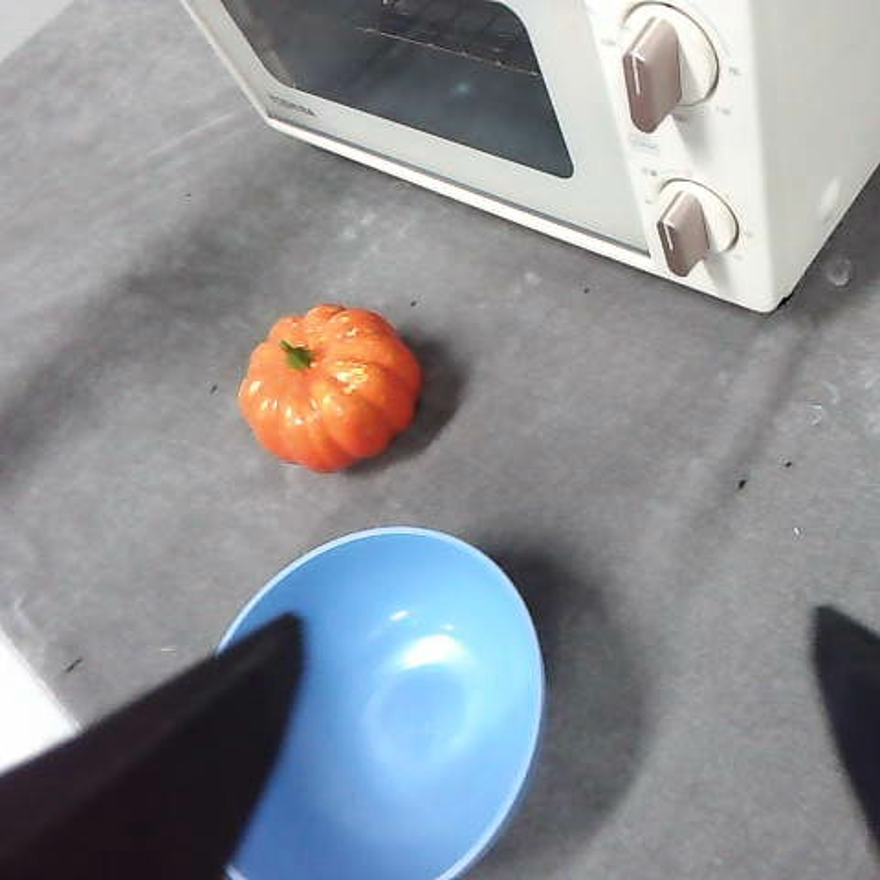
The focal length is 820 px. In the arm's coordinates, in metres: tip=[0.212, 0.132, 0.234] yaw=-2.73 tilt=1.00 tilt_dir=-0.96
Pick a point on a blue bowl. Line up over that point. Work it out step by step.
Blue bowl: at (398, 780)
Where the gripper would land: (731, 852)
Error right in the image ~ -0.126 m
Error up in the image ~ 0.028 m
Image right, in the arm's axes = (cos(yaw), sin(yaw)) = (cos(-2.73), sin(-2.73)) = (-0.916, -0.400)
Image up, in the arm's axes = (-sin(yaw), cos(yaw)) = (0.400, -0.916)
Move = error right * image right + error up * image up = -0.126 * (-0.916, -0.400) + 0.028 * (0.400, -0.916) = (0.127, 0.025) m
New position = tip + move = (0.212, 0.132) + (0.127, 0.025) = (0.339, 0.157) m
Distance to move = sqrt(0.127**2 + 0.025**2) = 0.129 m
Lined up before the move (within 0.02 m)? 0.129 >= 0.02, so no
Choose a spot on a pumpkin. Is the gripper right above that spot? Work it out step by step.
Pumpkin: at (329, 393)
Where the gripper would land: (731, 852)
Error right in the image ~ -0.153 m
Error up in the image ~ 0.184 m
Image right, in the arm's axes = (cos(yaw), sin(yaw)) = (cos(-2.73), sin(-2.73)) = (-0.916, -0.400)
Image up, in the arm's axes = (-sin(yaw), cos(yaw)) = (0.400, -0.916)
Move = error right * image right + error up * image up = -0.153 * (-0.916, -0.400) + 0.184 * (0.400, -0.916) = (0.214, -0.107) m
New position = tip + move = (0.212, 0.132) + (0.214, -0.107) = (0.426, 0.025) m
Distance to move = sqrt(0.214**2 + (-0.107)**2) = 0.239 m
Lined up (within 0.02 m)? 0.239 >= 0.02, so no
